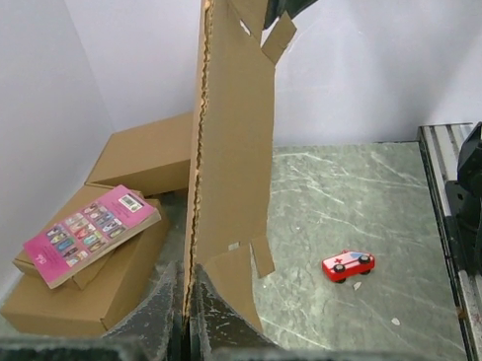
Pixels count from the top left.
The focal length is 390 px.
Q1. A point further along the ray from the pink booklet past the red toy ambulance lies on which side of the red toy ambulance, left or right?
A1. right

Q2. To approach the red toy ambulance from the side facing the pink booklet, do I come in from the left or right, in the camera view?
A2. left

